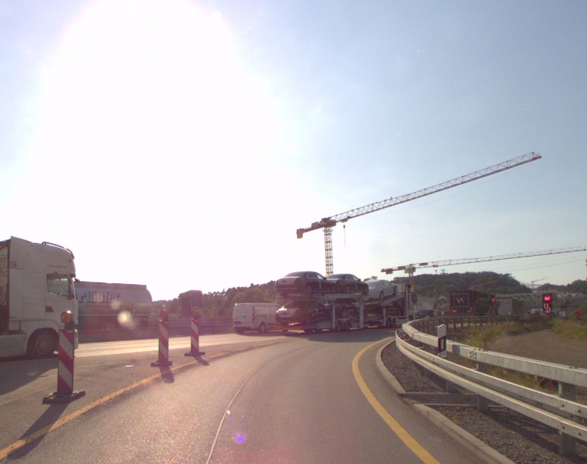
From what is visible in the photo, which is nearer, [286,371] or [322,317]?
[286,371]

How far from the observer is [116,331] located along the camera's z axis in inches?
870

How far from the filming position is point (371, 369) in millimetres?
11221

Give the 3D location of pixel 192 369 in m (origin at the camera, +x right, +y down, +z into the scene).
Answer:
(-2.47, 3.34, 10.62)

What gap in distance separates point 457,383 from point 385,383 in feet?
8.30

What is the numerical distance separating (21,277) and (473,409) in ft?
39.9

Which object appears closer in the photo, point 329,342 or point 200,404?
point 200,404

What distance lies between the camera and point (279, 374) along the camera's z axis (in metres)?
10.3

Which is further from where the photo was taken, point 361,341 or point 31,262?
point 361,341

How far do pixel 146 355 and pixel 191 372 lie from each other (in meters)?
4.59

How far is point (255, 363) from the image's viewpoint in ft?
40.7

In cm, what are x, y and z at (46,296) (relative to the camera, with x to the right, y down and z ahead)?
(-777, 189, 1291)

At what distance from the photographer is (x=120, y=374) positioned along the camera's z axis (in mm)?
9489

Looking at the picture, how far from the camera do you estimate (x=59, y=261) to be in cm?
1360

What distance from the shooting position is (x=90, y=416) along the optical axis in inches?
225

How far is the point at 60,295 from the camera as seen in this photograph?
1412 cm

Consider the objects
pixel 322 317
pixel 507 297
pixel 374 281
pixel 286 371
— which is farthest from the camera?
pixel 507 297

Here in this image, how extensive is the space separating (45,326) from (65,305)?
98 cm

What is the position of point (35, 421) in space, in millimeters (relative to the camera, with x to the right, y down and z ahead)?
(-3563, 2567, 5414)

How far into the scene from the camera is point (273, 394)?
7.74 m

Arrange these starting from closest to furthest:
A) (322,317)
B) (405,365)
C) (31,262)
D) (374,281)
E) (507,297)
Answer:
(405,365) → (31,262) → (322,317) → (374,281) → (507,297)

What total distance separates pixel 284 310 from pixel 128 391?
19322 millimetres

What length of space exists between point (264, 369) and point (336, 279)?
2066cm
